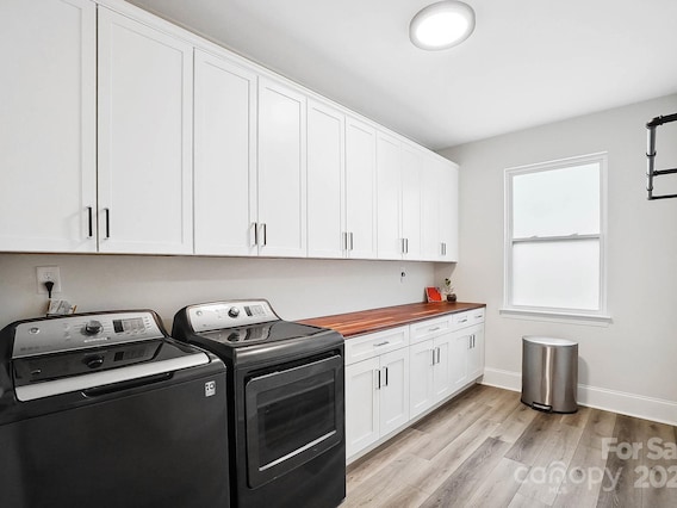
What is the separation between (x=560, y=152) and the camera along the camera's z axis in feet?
11.3

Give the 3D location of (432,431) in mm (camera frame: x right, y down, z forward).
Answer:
(758, 1431, 2808)

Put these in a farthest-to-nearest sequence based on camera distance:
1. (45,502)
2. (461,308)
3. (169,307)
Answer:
(461,308), (169,307), (45,502)

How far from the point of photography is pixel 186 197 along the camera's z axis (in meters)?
1.77

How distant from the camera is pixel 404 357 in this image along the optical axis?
268cm

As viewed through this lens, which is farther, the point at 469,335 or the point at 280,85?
the point at 469,335

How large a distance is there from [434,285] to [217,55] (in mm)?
3358

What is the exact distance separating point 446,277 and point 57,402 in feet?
12.6

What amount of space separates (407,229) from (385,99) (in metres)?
1.16

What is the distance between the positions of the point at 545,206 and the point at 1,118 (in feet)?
13.4

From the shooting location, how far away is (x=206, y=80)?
72.6 inches

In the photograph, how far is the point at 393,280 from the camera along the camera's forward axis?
12.0 ft

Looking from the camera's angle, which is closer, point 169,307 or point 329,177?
point 169,307

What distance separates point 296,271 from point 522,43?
2.14 m

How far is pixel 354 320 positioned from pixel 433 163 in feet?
6.46

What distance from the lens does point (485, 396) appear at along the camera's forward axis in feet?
11.6

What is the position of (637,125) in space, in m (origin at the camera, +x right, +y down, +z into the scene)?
(2.64, -1.13, 3.04)

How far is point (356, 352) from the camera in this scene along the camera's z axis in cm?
226

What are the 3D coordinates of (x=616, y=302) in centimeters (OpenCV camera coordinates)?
(254, 44, 315)

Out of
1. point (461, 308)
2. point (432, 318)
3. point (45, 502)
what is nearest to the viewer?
point (45, 502)

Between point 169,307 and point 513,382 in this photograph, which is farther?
point 513,382

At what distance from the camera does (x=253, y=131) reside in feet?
6.73

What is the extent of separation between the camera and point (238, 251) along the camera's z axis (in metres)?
1.98
